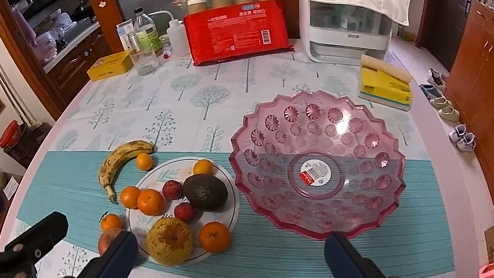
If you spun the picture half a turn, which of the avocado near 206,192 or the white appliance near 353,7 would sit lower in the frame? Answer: The white appliance
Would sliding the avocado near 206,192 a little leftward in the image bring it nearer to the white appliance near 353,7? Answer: No
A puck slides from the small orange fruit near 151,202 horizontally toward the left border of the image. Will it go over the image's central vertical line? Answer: No
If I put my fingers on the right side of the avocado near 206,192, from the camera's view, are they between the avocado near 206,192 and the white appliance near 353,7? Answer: Yes
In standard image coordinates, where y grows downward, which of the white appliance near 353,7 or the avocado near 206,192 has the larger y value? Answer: The avocado
